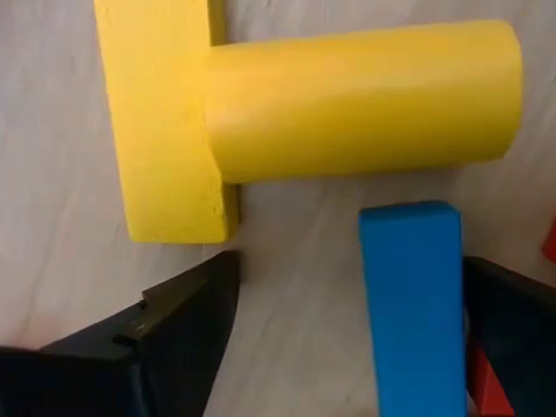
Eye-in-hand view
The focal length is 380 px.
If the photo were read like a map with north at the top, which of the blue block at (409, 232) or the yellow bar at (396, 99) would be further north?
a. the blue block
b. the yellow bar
b
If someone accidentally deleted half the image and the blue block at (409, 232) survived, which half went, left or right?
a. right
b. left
b
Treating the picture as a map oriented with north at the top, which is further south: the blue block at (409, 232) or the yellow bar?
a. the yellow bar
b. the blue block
b
